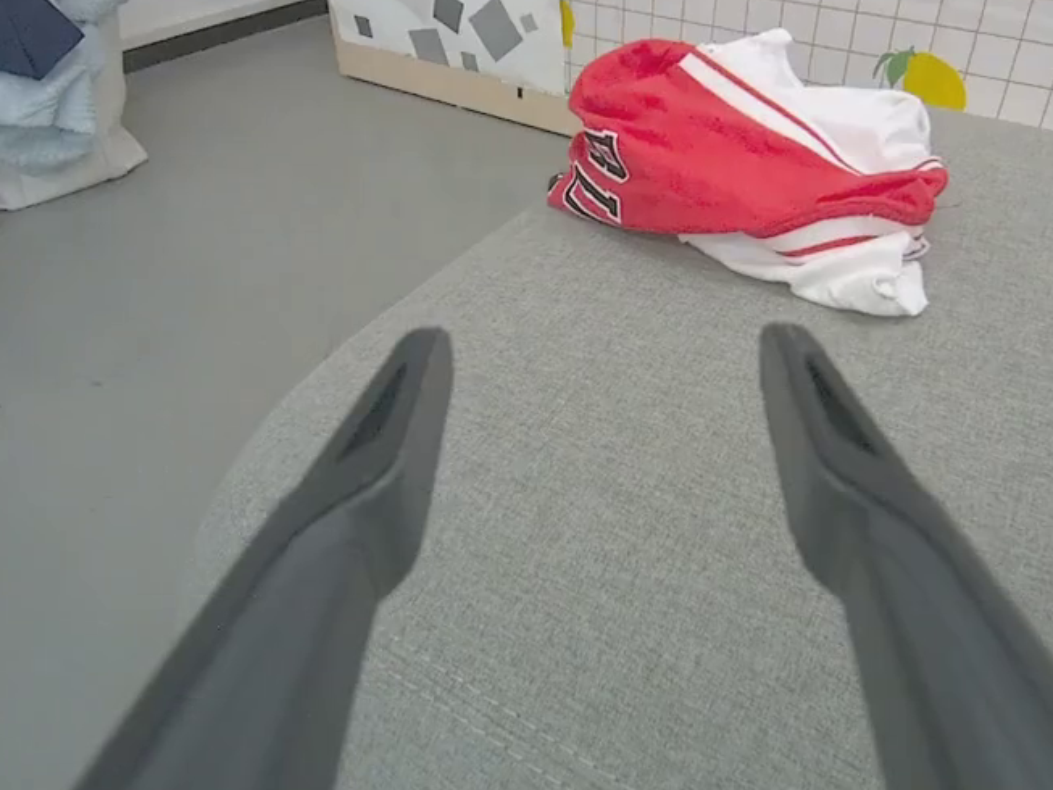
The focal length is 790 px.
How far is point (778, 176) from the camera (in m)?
0.349
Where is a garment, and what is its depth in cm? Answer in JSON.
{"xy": [745, 165], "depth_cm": 35.6}
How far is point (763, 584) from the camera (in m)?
0.237
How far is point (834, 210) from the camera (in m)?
0.335
